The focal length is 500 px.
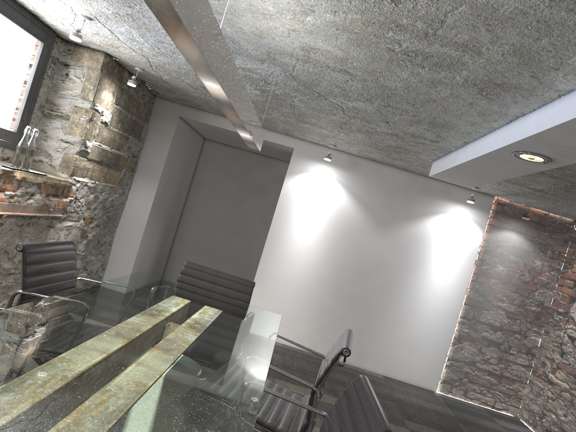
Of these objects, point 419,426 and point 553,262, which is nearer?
point 553,262

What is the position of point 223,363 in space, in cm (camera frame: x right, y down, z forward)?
(-23, 53, 180)

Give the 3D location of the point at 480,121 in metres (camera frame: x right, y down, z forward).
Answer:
(1.12, -0.55, 2.91)

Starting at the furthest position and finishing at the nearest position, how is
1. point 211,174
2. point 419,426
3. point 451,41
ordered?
1. point 211,174
2. point 419,426
3. point 451,41

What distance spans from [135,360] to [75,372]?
0.25 metres

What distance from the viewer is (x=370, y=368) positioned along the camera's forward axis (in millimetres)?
5270

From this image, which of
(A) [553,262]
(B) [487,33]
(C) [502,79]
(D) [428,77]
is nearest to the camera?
(B) [487,33]

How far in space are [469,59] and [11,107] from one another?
321cm

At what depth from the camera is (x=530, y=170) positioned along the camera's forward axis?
3114 millimetres

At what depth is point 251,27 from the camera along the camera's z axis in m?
2.51

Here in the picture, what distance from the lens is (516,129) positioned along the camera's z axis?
8.72ft

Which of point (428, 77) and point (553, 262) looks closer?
point (428, 77)

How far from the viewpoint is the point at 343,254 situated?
5.31 metres

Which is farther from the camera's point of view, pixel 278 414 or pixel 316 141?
pixel 316 141

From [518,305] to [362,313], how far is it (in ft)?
5.54

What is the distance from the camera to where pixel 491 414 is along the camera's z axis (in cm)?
390

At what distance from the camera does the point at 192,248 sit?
673 centimetres

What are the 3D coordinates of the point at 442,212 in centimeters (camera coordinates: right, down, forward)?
(163, -4, 528)

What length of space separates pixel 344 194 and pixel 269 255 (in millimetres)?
1028

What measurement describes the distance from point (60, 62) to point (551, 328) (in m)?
4.22

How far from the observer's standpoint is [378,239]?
530 cm

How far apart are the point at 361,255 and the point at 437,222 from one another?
2.85 feet

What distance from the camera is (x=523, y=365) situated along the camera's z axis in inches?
144
